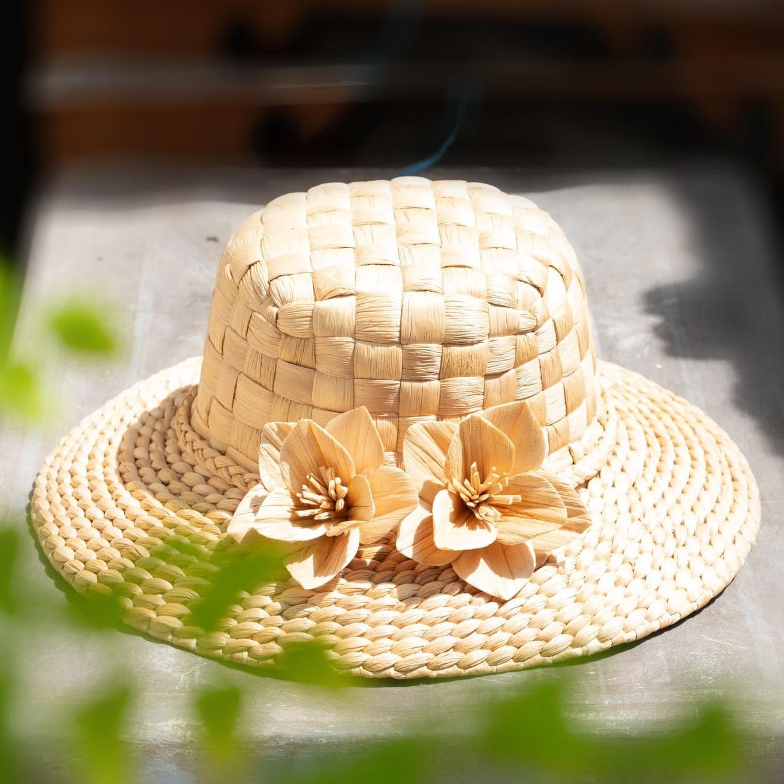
### width of the basket-weave crown at 397,312? [inches] Return JSON.
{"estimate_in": 7.4}

### Jaw opening for the decorative straw flower at 486,499? [inches] Return JSON.
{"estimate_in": 3.4}

### What's the physical length of the braided brim at 388,595? [inches] Return JSON.
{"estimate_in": 14.3}

### check: width of the straw hat at 399,451 < 28 inches? Return JSON.
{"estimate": true}

